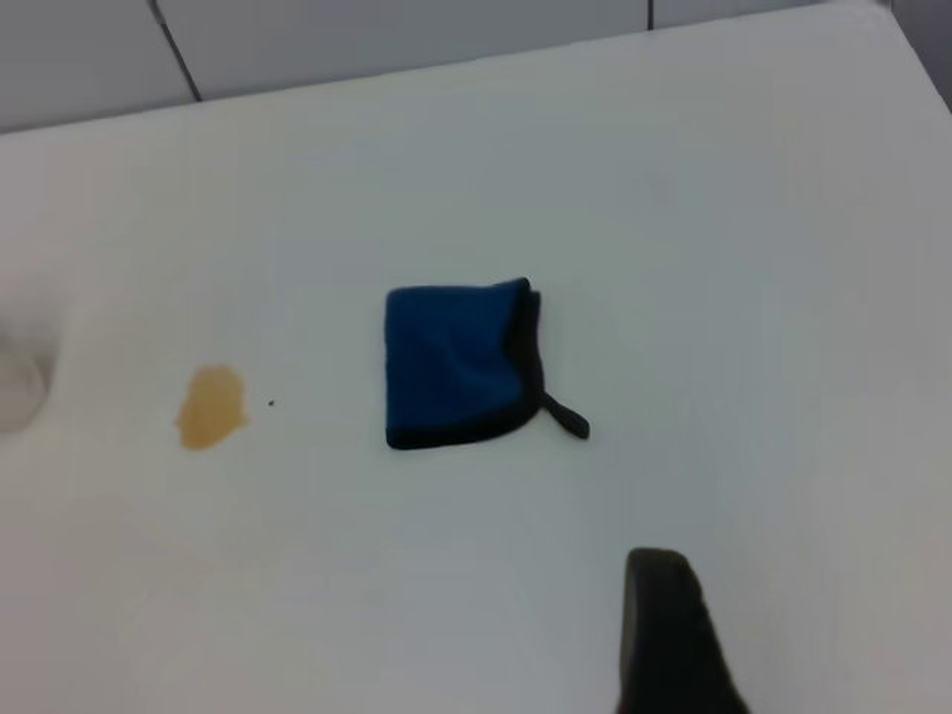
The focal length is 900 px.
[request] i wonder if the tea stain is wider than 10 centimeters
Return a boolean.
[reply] false
